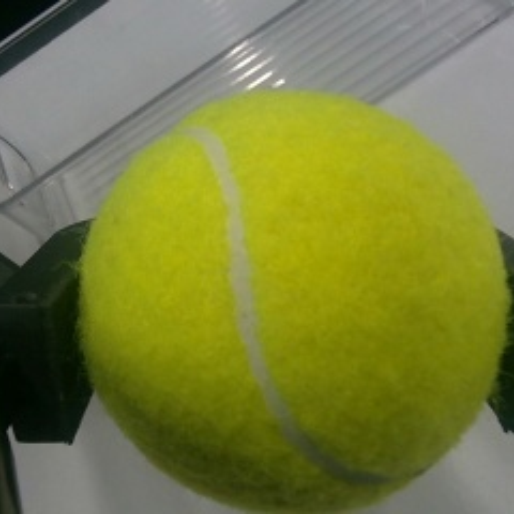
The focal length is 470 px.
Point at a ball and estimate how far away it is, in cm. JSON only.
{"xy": [290, 294], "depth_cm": 5.6}
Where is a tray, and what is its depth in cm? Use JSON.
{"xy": [215, 73], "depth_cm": 27.8}
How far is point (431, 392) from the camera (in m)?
0.060
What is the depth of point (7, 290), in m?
0.075
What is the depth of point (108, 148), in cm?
27.5
